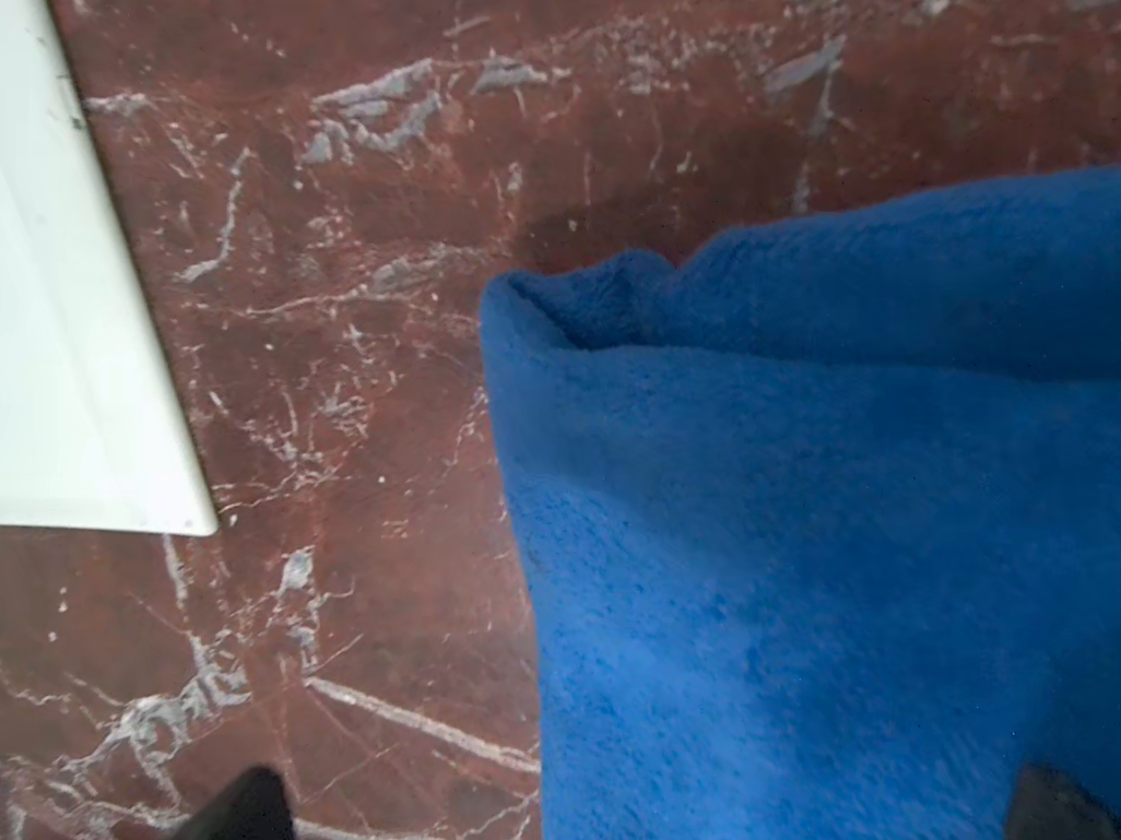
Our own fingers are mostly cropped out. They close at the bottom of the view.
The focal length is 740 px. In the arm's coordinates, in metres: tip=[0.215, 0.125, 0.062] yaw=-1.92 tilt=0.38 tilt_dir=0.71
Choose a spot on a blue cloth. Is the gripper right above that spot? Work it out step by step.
Blue cloth: pixel (941, 510)
Spot straight below the gripper: (694, 694)
Error right in the picture ≈ 0.032 m
Error up in the picture ≈ 0.034 m
Picture right, in the arm's axes = (cos(yaw), sin(yaw)) = (cos(-1.92), sin(-1.92)) = (-0.342, -0.940)
Picture up, in the arm's axes = (-sin(yaw), cos(yaw)) = (0.940, -0.342)
Move = error right × picture right + error up × picture up = 0.032 × (-0.342, -0.940) + 0.034 × (0.940, -0.342) = (0.021, -0.042) m
Target = tip + move = (0.215, 0.125) + (0.021, -0.042) = (0.236, 0.083) m
Distance to move = √(0.021² + (-0.042)²) = 0.047 m
Lined up (within 0.02 m)? 0.047 ≥ 0.02, so no
